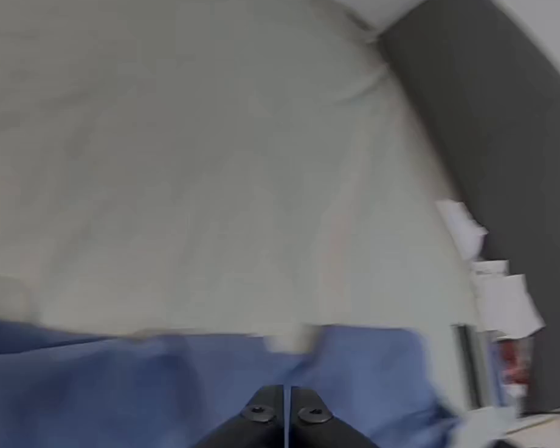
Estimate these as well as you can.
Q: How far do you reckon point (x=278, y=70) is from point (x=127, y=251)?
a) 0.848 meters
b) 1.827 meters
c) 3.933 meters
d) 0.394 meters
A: d
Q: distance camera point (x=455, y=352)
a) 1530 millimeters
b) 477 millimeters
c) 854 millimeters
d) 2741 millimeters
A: b
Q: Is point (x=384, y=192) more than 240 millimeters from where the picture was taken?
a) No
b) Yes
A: b
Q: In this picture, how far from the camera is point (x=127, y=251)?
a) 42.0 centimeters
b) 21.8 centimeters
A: b
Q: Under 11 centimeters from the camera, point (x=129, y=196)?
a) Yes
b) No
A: b
